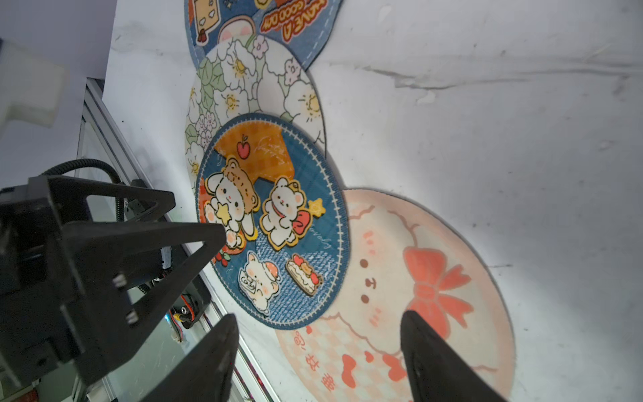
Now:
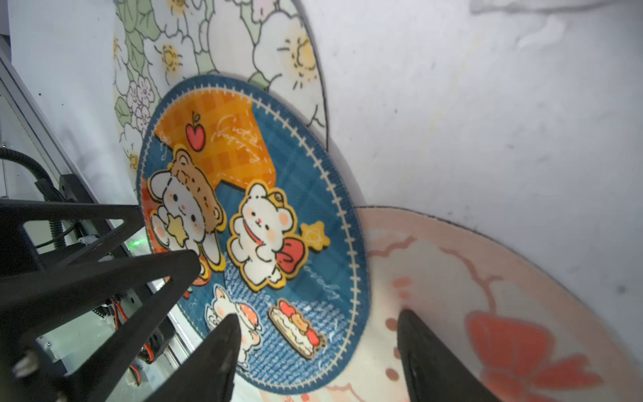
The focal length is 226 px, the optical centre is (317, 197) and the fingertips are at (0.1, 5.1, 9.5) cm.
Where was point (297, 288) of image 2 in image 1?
[305, 244]
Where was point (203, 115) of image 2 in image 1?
[249, 136]
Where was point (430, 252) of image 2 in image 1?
[382, 214]
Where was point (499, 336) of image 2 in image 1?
[420, 261]
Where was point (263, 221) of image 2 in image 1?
[285, 201]
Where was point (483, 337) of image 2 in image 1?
[413, 263]
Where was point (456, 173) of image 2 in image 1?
[393, 167]
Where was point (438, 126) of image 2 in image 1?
[383, 142]
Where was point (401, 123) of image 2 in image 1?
[365, 141]
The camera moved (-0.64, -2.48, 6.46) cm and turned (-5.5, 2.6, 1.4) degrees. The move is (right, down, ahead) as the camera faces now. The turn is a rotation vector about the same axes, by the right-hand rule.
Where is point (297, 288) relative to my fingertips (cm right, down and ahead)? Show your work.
In image 1: (305, 244)
Lens distortion: small
With the camera's turn undone = (305, 244) rotated by (5.5, -2.6, -1.4) degrees = (296, 222)
Shift in y = 222 - 288 = -66 px
Pixels from centre = 222 - 197 = 25 px
Depth = (focal length * move down - pixels from centre * move ahead) / shift = (226 * (-2.48) - 25 * 6.46) / (-66) = (-560.48 - 161.5) / (-66) = -721.98 / (-66) = 10.9 cm
Right of the camera ≈ -1.0 cm
Down from the camera ≈ 4.1 cm
From the fingertips = (right, down, depth) - fingertips = (-1.0, 4.1, 10.9) - (0.1, 5.1, 9.5) = (-1.1, -1.0, 1.4) cm
Between the fingers? no
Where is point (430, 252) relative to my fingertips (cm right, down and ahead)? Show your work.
In image 1: (382, 214)
Lens distortion: small
With the camera's turn undone = (382, 214) rotated by (5.5, -2.6, -1.4) degrees = (371, 191)
Shift in y = 191 - 252 = -61 px
Pixels from centre = 191 - 197 = -6 px
Depth = (focal length * move down - pixels from centre * move ahead) / shift = (226 * (-2.48) - (-6) * 6.46) / (-61) = (-560.48 - (-38.76)) / (-61) = -521.72 / (-61) = 8.6 cm
Right of the camera ≈ 4.3 cm
Down from the camera ≈ 1.9 cm
From the fingertips = (right, down, depth) - fingertips = (4.3, 1.9, 8.6) - (0.1, 5.1, 9.5) = (4.2, -3.2, -0.9) cm
Between the fingers? no
